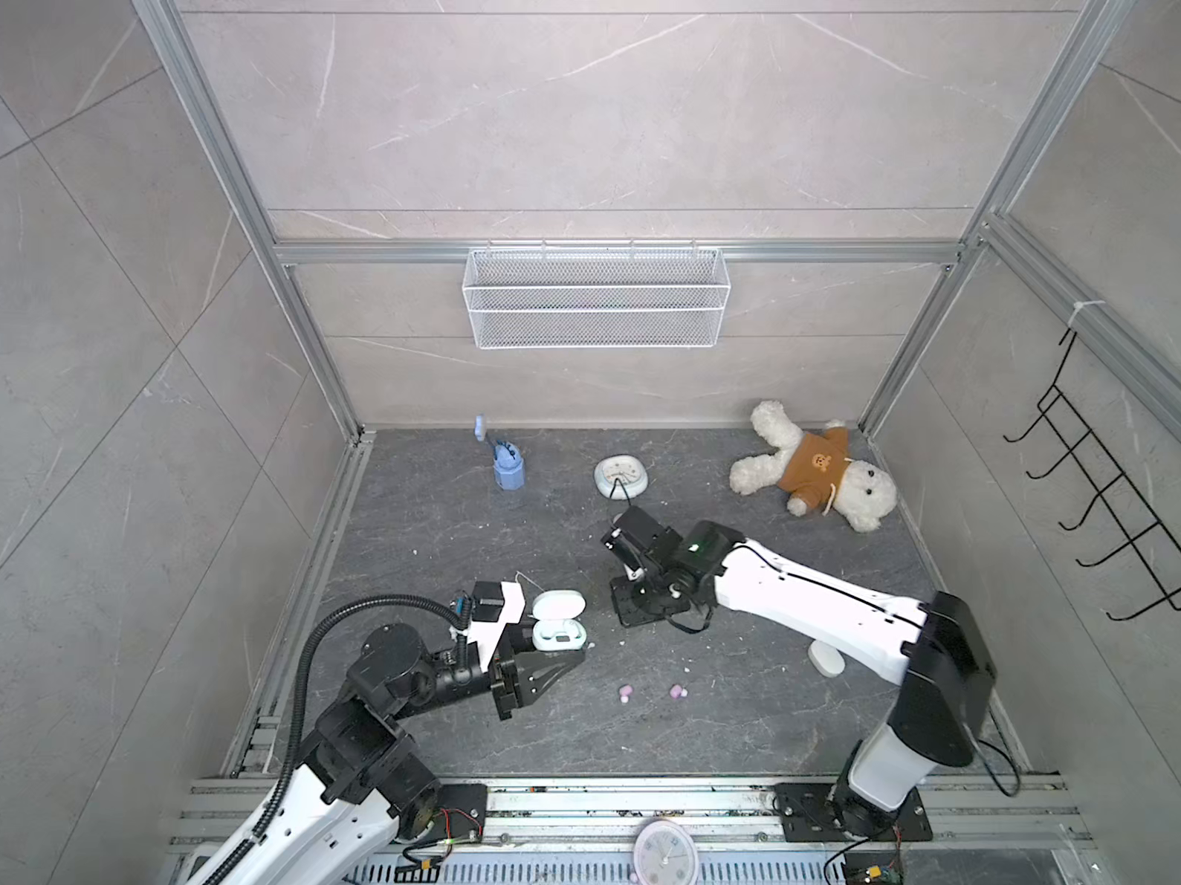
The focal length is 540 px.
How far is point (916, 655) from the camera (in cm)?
43.9
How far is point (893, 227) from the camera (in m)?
0.922
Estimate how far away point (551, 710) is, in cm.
84.3
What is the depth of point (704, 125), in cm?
79.7
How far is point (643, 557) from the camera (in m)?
0.623
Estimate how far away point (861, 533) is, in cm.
104.8
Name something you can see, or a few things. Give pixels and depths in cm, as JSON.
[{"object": "white teddy bear brown shirt", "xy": [819, 467], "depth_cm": 105.7}]
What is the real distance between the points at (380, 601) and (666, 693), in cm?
54.7
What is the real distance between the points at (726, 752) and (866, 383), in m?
0.823
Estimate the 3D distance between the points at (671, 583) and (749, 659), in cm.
40.9
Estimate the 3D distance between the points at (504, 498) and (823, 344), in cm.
72.3
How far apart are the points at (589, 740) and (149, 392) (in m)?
0.767
